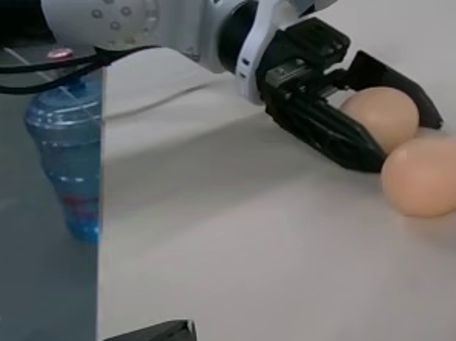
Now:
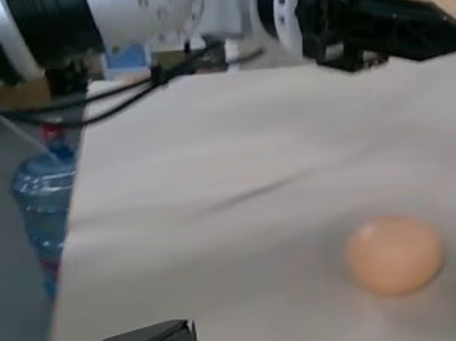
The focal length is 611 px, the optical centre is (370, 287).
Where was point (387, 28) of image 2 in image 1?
moved
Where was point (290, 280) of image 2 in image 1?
[325, 204]
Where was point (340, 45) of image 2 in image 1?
moved
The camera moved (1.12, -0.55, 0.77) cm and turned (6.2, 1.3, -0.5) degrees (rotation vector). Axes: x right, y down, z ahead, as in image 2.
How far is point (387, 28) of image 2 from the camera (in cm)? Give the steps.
In image 1: it moved, so can't triangulate
Depth by eye ≈ 32.9 cm
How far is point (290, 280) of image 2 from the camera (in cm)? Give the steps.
In image 1: (325, 204)
Lens distortion: small
With the camera's turn undone = (325, 204) rotated by (-6.2, -1.3, 0.5) degrees = (312, 270)
Shift in x = 312 − 290 = 22 px
Pixels from centre = 312 − 370 = -58 px
Depth = (focal length × move right − pixels from centre × move ahead) / shift = (611 × 1.12 − (-58) × 0.77) / 22 = (684.32 − (-44.66)) / 22 = 728.98 / 22 = 33.1 cm
